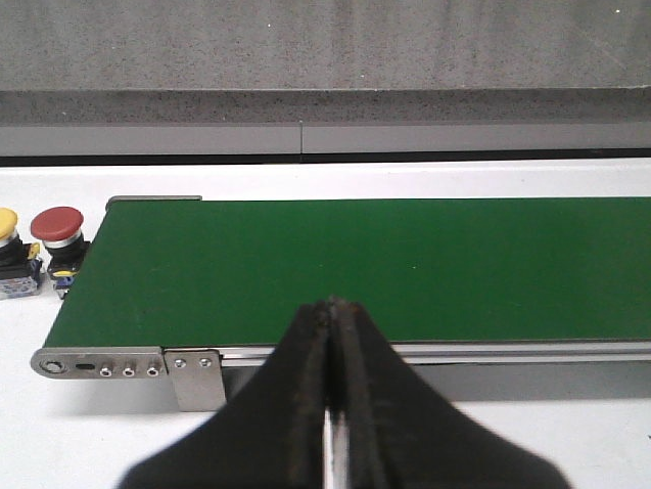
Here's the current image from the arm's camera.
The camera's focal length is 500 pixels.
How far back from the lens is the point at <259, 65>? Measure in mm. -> It's about 562 millimetres away.
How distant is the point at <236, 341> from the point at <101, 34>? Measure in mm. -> I'd say 493 millimetres.
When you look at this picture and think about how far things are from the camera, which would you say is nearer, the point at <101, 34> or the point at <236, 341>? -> Pretty sure it's the point at <236, 341>.
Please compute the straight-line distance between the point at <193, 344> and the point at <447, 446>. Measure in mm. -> 278 millimetres or so.
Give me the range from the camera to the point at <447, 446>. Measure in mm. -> Close to 64 millimetres.
